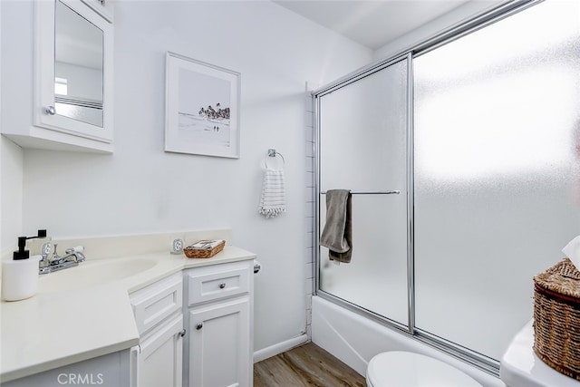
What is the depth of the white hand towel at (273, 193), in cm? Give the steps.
Endpoints: (275, 169), (271, 218)
Physical size ≈ 35.2 cm
Apparent size = √((275 - 271)² + (218 - 169)²) = 49 px
Focal length ≈ 280 px
Distance = focal length · physical size / apparent size = 280 · 35.2 / 49 = 201.1 cm
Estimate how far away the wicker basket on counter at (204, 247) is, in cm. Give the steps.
Endpoints: (183, 250), (223, 248)
Physical size ≈ 20.9 cm
Apparent size = √((223 - 183)² + (250 - 248)²) = 40 px
Distance = focal length · physical size / apparent size = 280 · 20.9 / 40 = 146.3 cm
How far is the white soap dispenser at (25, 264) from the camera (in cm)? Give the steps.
Endpoints: (26, 236), (15, 301)
Physical size ≈ 19.3 cm
Apparent size = √((26 - 15)² + (301 - 236)²) = 66 px
Distance = focal length · physical size / apparent size = 280 · 19.3 / 66 = 81.9 cm
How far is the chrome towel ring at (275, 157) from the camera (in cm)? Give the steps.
Endpoints: (264, 159), (284, 159)
Physical size ≈ 15.0 cm
Apparent size = 284 - 264 = 20 px
Distance = focal length · physical size / apparent size = 280 · 15.0 / 20 = 210.0 cm
